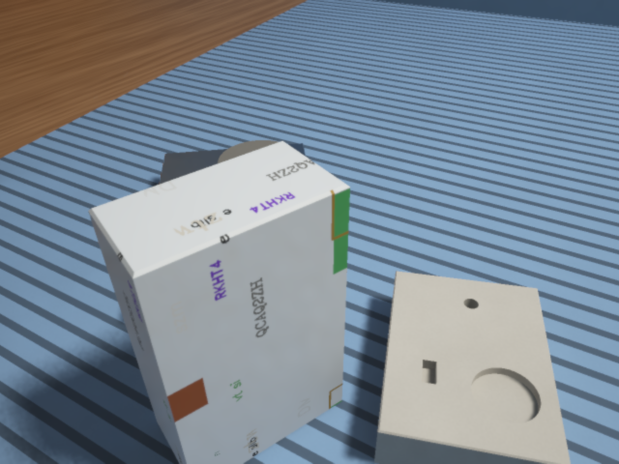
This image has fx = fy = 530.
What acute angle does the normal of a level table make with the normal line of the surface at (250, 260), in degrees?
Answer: 90
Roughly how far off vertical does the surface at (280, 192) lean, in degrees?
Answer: 90
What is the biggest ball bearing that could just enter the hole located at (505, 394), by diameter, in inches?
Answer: 0.8
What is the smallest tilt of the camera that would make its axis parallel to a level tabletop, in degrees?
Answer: 38
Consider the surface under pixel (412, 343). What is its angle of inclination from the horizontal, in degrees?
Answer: 0
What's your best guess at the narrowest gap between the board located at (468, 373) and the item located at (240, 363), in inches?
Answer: 0.5
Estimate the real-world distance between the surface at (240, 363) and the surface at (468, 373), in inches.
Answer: 3.1
